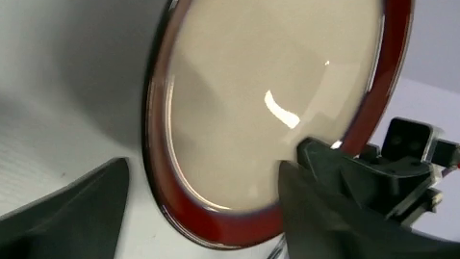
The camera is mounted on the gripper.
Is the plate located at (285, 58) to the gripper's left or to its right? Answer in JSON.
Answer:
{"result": "right"}
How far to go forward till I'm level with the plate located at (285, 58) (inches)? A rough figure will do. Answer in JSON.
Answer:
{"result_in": 4}
